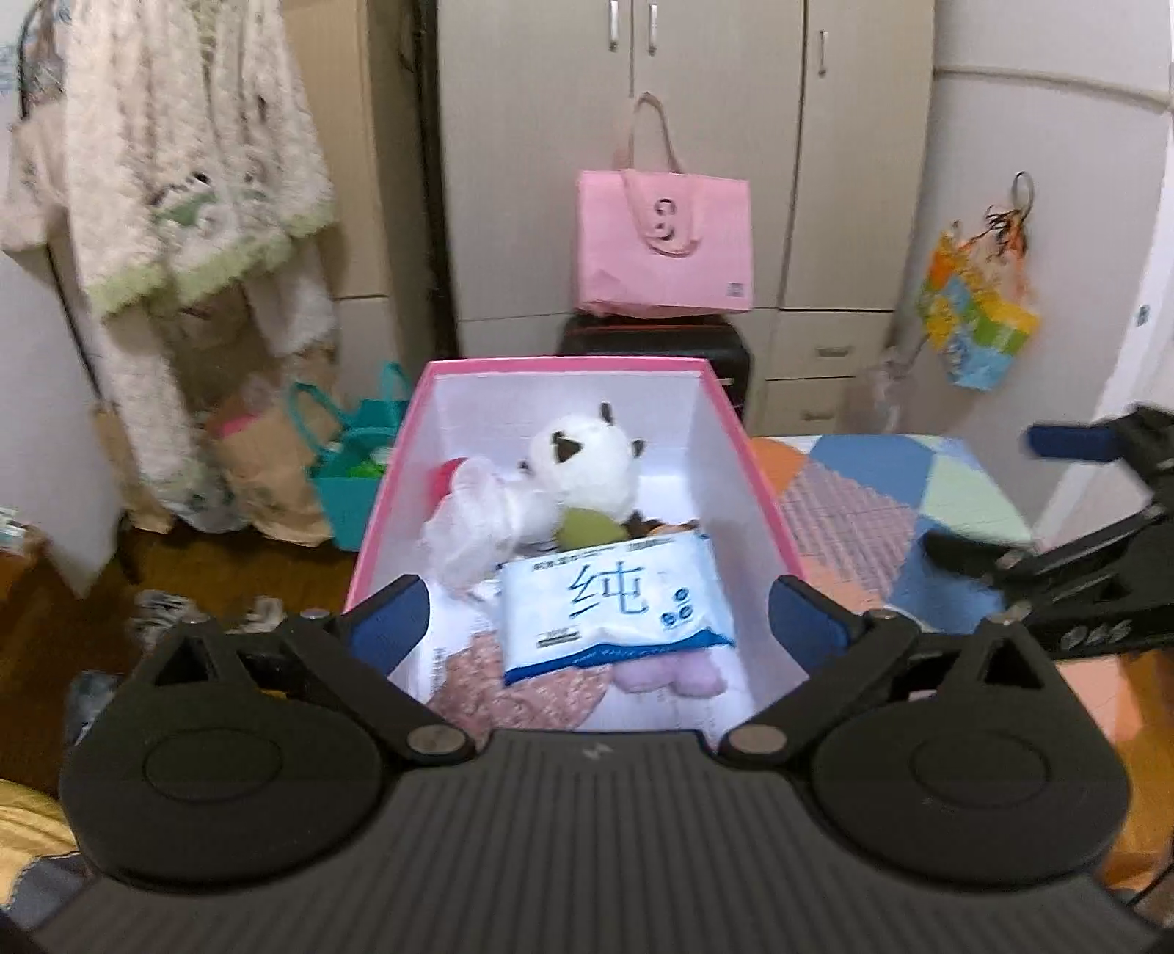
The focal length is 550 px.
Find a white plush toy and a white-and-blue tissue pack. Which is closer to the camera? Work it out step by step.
White plush toy: pixel (580, 459), depth ≈ 37.1 cm
White-and-blue tissue pack: pixel (633, 597), depth ≈ 28.0 cm
Compare the depths: 28.0 < 37.1
Answer: white-and-blue tissue pack
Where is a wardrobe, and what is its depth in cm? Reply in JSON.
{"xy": [805, 100], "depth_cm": 86.6}
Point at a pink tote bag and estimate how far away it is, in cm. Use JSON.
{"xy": [666, 246], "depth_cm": 91.5}
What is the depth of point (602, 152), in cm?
90.3
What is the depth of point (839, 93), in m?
0.86
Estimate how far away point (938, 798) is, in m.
0.04
